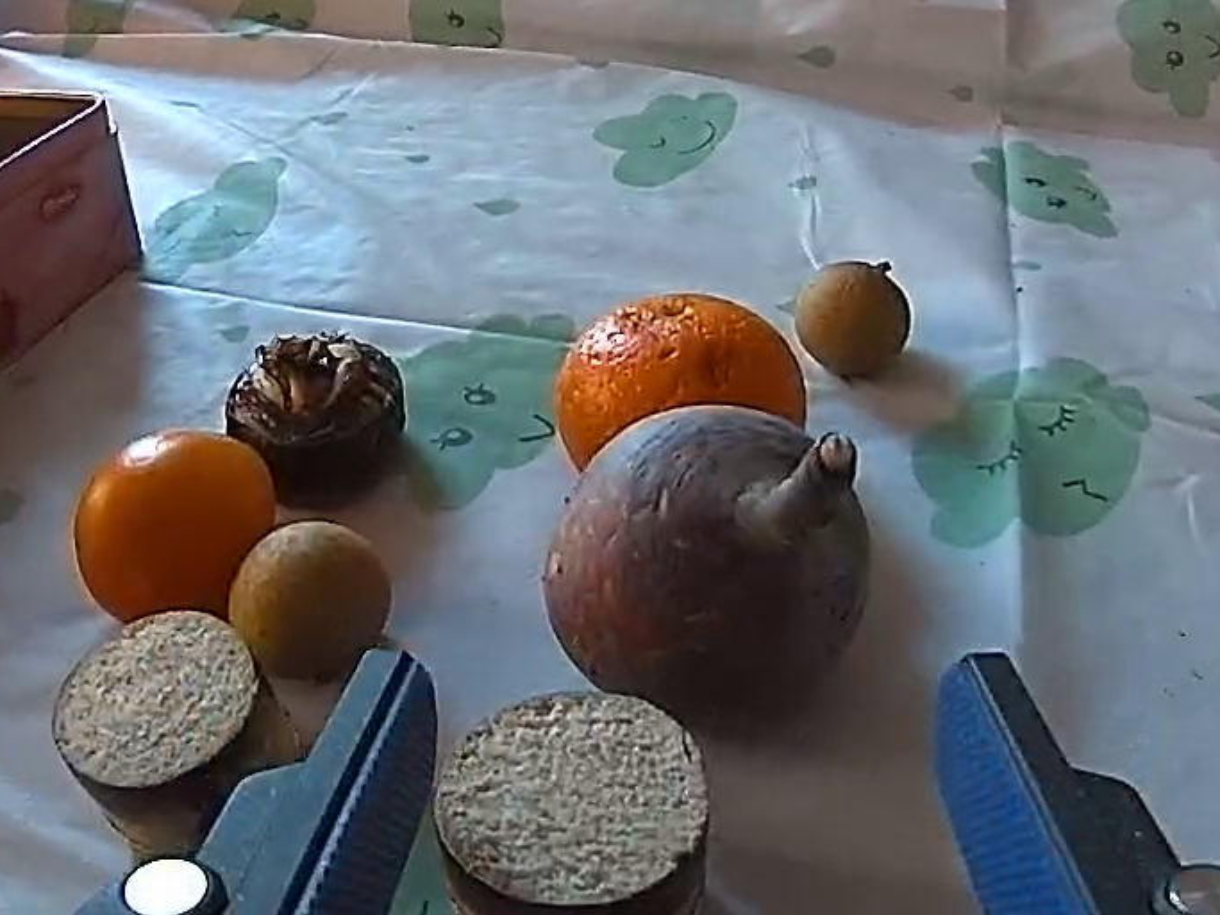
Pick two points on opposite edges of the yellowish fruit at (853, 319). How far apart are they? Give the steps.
Actual size ≈ 2.6 cm
Opposite edges: (823, 268), (883, 369)
Size in the image = √((883 − 823)² + (369 − 268)²) = 117 px
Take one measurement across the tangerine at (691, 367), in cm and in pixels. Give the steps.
Actual size ≈ 4.4 cm
Opposite edges: (555, 394), (790, 348)
Size in the image = √((790 − 555)² + (394 − 348)²) = 239 px
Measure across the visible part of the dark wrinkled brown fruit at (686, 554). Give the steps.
Actual size ≈ 4.5 cm
Opposite edges: (562, 515), (861, 610)
Size in the image = √((861 − 562)² + (610 − 515)²) = 314 px
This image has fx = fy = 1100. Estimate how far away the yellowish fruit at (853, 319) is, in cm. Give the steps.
Depth = focal length × actual size / size in the image = 1100 × 2.6 / 117 = 24.4 cm
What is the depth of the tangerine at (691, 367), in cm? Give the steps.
Depth = focal length × actual size / size in the image = 1100 × 4.4 / 239 = 20.3 cm
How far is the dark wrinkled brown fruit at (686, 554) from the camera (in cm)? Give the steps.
Depth = focal length × actual size / size in the image = 1100 × 4.5 / 314 = 15.8 cm
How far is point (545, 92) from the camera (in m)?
0.389
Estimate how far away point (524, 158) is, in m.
0.346
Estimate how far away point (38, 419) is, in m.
0.224
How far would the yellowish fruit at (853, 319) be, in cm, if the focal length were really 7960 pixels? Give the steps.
Depth = focal length × actual size / size in the image = 7960 × 2.6 / 117 = 176.9 cm
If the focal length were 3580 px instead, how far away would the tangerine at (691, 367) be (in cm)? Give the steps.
Depth = focal length × actual size / size in the image = 3580 × 4.4 / 239 = 65.9 cm
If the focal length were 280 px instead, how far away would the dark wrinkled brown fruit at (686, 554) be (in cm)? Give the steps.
Depth = focal length × actual size / size in the image = 280 × 4.5 / 314 = 4.0 cm
